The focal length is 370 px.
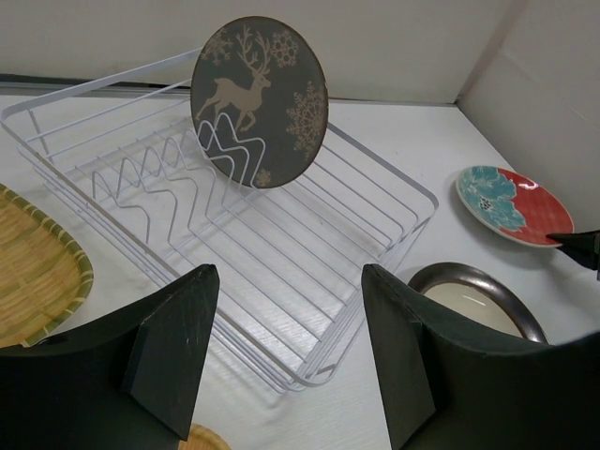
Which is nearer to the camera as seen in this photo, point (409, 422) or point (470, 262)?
point (409, 422)

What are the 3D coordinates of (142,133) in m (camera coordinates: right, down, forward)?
(-0.243, -0.148, 0.556)

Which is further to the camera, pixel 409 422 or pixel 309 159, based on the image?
pixel 309 159

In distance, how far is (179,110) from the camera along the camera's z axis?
614mm

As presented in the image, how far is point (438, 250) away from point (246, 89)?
0.375 metres

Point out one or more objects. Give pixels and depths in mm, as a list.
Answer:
- dark deer plate (260, 102): 468 mm

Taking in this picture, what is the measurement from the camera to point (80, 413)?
0.062 metres

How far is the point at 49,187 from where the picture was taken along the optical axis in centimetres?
45.0

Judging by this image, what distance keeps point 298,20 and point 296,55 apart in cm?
27.9

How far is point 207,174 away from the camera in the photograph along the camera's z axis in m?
0.541

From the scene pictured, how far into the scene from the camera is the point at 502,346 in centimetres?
6.4

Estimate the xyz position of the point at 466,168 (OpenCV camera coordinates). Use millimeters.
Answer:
(342, -130, 762)

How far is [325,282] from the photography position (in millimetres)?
482

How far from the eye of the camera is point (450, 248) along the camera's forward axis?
59.0 centimetres

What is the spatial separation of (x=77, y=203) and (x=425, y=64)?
0.771 m

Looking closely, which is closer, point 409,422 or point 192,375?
point 409,422

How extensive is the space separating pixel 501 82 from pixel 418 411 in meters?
0.988

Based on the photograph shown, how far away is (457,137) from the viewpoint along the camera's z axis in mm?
834
